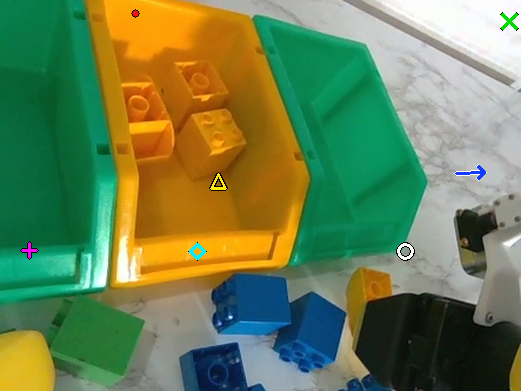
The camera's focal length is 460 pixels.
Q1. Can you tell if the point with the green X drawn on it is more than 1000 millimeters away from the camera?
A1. No

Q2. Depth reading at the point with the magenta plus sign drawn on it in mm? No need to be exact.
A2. 225 millimeters

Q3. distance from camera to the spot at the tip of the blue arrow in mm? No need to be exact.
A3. 582 millimeters

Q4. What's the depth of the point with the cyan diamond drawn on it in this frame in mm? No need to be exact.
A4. 274 millimeters

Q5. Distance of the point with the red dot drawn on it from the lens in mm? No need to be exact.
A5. 304 millimeters

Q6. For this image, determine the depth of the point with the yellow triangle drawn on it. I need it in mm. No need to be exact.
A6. 355 millimeters

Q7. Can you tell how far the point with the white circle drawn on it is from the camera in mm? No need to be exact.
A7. 430 millimeters

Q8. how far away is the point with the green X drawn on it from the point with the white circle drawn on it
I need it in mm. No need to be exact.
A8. 476 millimeters

